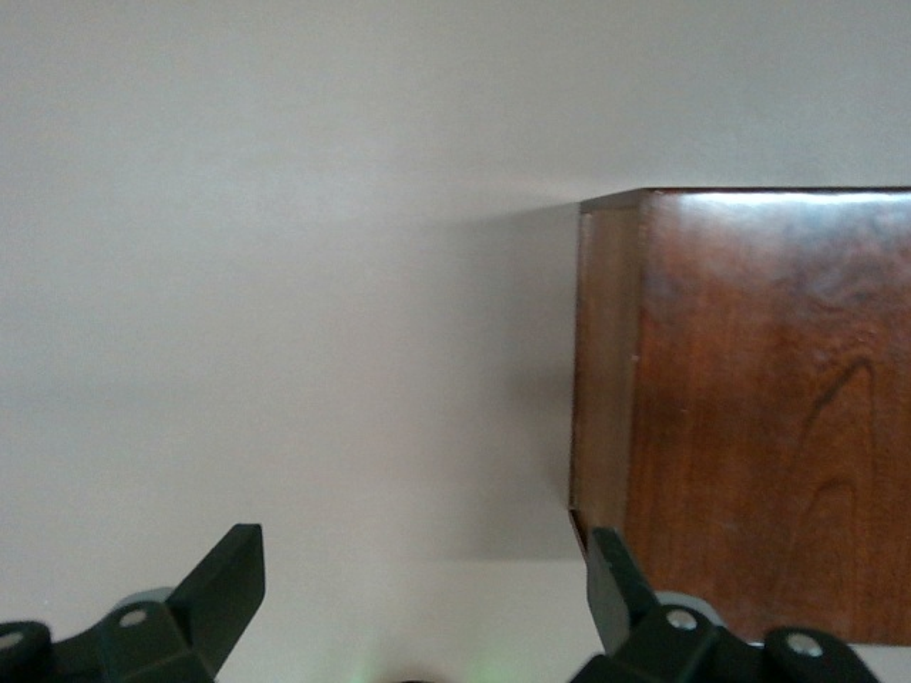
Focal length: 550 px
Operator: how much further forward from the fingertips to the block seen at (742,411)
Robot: Approximately 22.2cm.
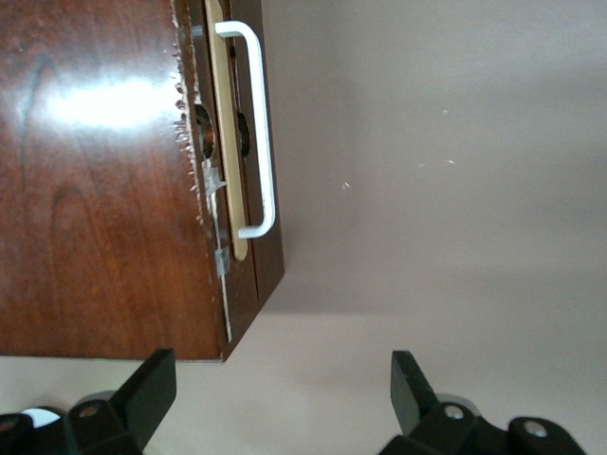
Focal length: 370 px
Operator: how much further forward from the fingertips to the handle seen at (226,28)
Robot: Approximately 12.7cm.
